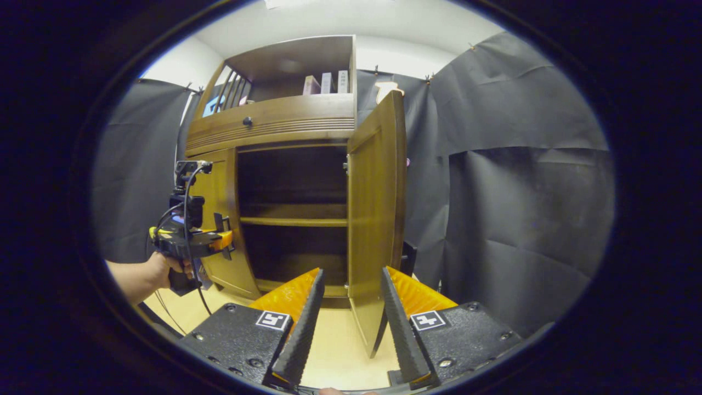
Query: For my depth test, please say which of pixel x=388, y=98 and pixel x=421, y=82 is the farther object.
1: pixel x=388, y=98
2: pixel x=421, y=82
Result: 2
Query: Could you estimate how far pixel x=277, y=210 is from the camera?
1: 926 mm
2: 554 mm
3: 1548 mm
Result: 2
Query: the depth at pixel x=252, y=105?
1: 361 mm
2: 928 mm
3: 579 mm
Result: 1
